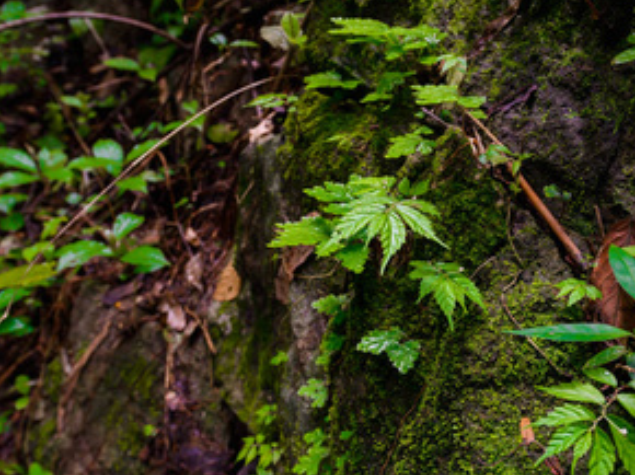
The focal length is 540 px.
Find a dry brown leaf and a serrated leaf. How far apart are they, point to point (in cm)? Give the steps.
Dry brown leaf: at (609, 285), depth ≈ 47.9 cm
Serrated leaf: at (574, 333), depth ≈ 40.1 cm
Offset across the image ≈ 6.6 cm
Depth offset = 47.9 - 40.1 = 7.8 cm
Distance = √(offset across the image² + depth offset²) = √(6.6² + 7.8²) = 10.2 cm
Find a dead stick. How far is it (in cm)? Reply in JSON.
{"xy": [541, 206], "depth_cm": 53.6}
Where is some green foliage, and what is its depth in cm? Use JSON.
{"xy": [360, 222], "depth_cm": 45.3}
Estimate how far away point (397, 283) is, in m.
0.58
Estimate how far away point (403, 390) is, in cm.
53.5
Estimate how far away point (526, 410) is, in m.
0.47
